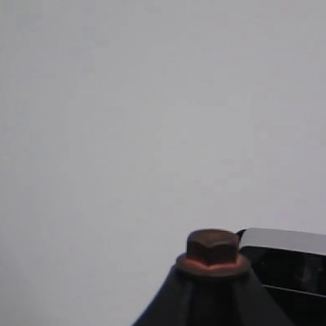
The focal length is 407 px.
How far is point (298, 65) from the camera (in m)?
0.59
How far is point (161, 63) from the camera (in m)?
0.63
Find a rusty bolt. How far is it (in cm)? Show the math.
Location: (212, 248)
Opposite edges: (186, 247), (237, 247)
Apparent size = 237 − 186 = 51 px
Actual size ≈ 1.4 cm
Depth = focal length × actual size ÷ apparent size = 407 × 1.4 ÷ 51 = 11.2 cm
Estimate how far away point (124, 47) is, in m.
0.63
